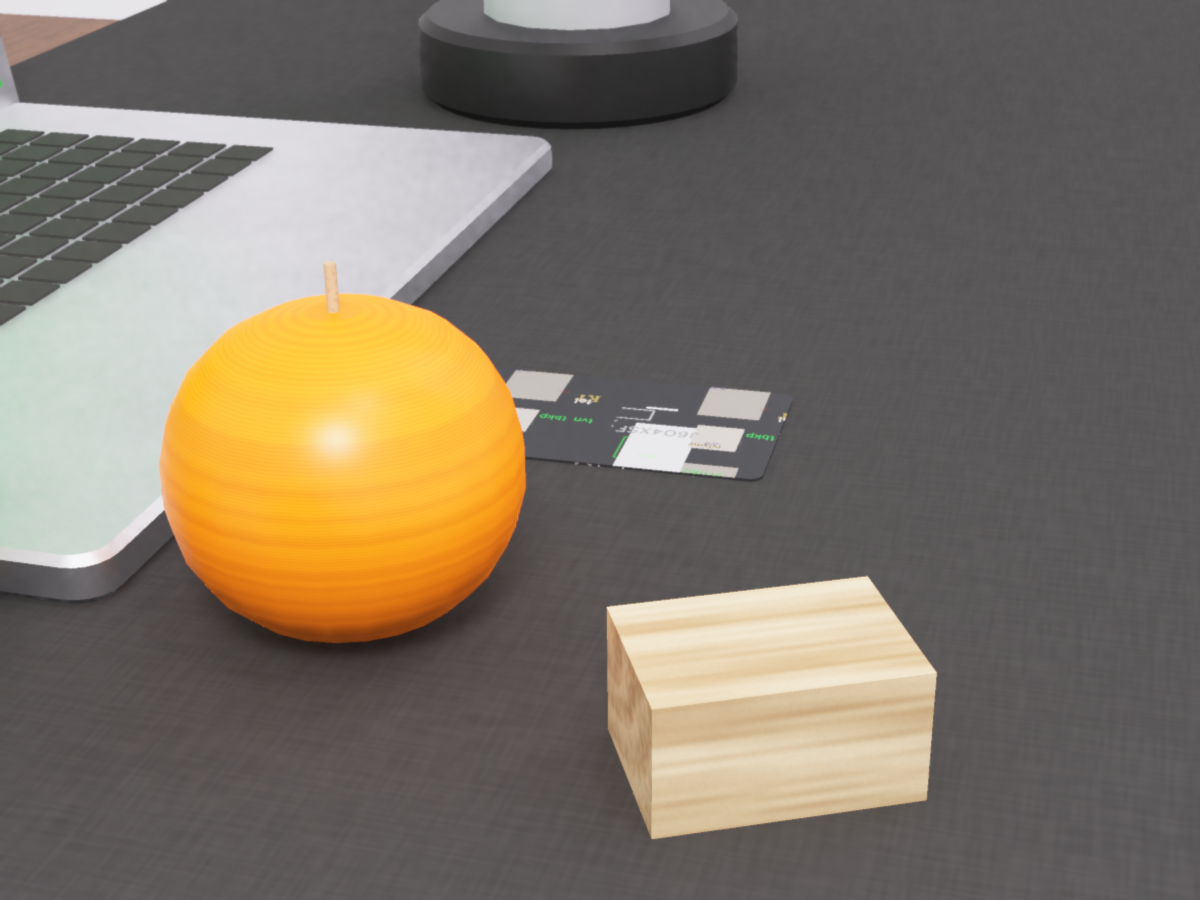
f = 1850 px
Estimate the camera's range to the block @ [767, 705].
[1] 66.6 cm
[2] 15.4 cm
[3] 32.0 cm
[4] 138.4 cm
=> [3] 32.0 cm
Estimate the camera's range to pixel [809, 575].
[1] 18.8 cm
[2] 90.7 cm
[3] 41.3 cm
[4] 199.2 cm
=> [3] 41.3 cm
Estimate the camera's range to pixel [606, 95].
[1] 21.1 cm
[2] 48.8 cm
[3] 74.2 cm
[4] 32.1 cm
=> [3] 74.2 cm
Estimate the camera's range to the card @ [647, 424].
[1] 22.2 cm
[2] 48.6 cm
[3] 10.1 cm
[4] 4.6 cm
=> [2] 48.6 cm
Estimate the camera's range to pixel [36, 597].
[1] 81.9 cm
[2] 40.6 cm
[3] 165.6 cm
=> [2] 40.6 cm
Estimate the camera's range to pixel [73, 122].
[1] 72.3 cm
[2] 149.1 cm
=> [1] 72.3 cm
